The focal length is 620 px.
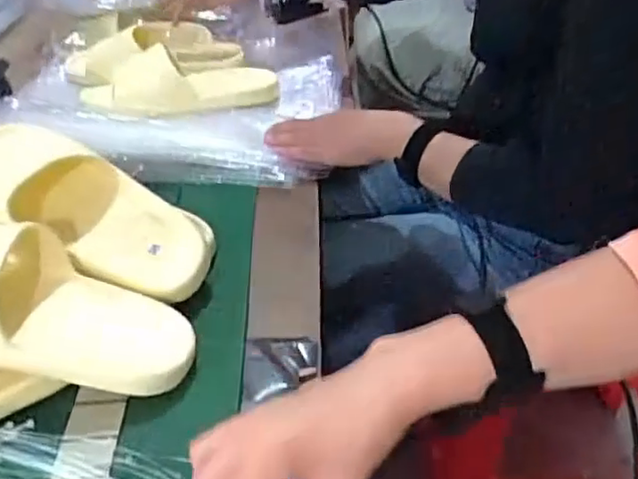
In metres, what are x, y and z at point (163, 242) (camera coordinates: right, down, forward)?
(-0.136, 0.002, 0.544)

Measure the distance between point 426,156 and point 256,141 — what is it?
227 mm

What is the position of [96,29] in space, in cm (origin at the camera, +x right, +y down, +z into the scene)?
(-35.2, -33.2, 98.7)

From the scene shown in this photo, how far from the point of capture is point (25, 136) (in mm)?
565

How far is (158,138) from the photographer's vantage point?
689 millimetres

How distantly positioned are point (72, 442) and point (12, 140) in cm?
28.8

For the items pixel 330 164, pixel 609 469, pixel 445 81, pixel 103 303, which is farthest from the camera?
pixel 609 469

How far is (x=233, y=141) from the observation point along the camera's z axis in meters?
0.733

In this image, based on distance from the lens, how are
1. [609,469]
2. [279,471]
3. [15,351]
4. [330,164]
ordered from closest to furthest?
[279,471]
[15,351]
[330,164]
[609,469]

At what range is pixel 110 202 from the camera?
55.6cm

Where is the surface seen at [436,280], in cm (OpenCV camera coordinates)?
(13.5, 4.7, 71.1)

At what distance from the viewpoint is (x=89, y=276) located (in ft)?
1.687

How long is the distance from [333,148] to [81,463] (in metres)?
0.411

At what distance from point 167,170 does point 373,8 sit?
1.411 feet

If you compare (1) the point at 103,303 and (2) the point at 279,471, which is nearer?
(2) the point at 279,471

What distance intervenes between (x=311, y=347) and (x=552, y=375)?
0.203 m

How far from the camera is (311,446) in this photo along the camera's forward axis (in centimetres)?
33.3

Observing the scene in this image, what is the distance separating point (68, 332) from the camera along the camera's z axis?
461mm

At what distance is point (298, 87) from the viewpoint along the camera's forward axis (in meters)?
0.823

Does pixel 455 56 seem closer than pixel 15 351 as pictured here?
No

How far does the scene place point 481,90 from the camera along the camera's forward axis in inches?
31.34

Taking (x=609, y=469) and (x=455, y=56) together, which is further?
(x=609, y=469)

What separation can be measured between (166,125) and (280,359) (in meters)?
0.333
